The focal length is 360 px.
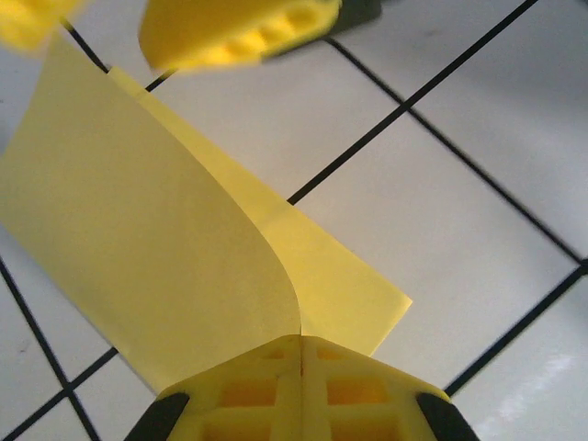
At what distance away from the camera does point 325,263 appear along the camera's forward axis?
15.8 cm

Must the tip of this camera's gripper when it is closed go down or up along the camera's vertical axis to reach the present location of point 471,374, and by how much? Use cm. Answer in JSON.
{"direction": "down", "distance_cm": 2.5}

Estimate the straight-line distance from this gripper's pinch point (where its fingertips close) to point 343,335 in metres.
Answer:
0.060

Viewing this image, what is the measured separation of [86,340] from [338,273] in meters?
0.117

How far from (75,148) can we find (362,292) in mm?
162

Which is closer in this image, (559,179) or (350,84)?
(559,179)

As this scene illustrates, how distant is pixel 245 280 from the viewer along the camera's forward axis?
0.527 feet

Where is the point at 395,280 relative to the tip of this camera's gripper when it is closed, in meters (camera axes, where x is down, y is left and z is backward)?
(-0.010, -0.042, -0.059)

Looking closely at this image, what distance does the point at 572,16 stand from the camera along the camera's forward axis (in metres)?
0.172

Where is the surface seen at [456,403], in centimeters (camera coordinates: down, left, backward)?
(6.9, -6.3, -13.8)

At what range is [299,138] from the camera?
0.174 m

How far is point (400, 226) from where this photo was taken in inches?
6.21

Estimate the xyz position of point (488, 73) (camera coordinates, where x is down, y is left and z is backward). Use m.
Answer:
(-0.070, -0.093, -0.170)

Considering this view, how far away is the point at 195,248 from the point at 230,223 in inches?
0.77

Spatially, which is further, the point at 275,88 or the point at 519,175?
the point at 275,88

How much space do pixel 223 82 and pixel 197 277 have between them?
0.101 metres

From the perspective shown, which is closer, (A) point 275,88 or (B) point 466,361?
(B) point 466,361

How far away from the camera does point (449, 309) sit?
5.78 inches

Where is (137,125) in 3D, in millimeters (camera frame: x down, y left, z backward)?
(-50, 80, -187)

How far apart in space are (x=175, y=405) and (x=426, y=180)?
0.137 metres

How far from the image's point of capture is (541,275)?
14.5cm

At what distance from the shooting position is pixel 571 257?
145 mm

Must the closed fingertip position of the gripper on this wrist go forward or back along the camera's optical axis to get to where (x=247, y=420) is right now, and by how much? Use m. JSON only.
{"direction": "back", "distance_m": 0.035}

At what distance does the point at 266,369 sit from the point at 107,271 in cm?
12.7

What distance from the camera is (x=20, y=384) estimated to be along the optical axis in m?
0.162
